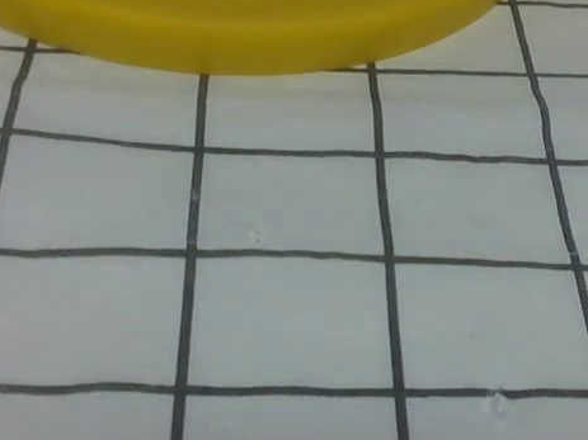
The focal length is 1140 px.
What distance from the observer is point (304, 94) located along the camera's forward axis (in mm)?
330

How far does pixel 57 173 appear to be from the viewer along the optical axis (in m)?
0.30

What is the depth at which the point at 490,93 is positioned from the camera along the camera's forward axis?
1.106 ft

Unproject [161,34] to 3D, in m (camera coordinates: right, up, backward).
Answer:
(-0.036, 0.051, -0.324)

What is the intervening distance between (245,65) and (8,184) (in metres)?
0.08

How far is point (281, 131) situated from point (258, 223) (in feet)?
0.12

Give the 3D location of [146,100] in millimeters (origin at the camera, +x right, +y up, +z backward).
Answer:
(-41, 33, -324)

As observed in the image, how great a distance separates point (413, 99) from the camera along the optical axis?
333 millimetres

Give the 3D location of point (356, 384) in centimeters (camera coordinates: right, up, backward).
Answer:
(1.4, -3.8, -25.9)

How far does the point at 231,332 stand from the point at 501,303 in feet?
0.22

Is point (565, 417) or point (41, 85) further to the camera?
point (41, 85)

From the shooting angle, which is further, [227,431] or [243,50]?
[243,50]

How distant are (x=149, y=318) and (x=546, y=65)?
0.15 metres

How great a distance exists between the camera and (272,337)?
267 mm

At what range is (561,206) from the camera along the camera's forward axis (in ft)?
1.00

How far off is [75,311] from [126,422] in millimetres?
34

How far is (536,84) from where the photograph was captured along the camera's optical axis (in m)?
0.34

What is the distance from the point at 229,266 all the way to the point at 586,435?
94 mm

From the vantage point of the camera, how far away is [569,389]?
0.26 m

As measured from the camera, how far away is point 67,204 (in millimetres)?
294
